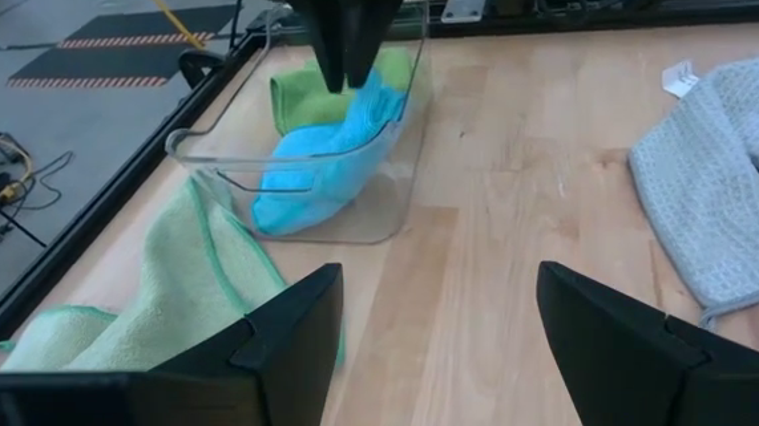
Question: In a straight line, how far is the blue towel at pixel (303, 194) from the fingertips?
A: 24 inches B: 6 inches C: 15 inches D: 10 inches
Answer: D: 10 inches

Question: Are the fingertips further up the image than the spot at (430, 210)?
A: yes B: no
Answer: B: no

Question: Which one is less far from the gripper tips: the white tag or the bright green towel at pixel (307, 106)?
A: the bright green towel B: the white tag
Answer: A: the bright green towel

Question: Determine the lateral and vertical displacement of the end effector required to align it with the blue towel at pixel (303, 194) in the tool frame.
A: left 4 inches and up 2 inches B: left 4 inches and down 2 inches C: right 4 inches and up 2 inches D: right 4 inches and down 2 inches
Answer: B: left 4 inches and down 2 inches

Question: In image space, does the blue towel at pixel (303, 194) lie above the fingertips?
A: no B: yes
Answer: B: yes

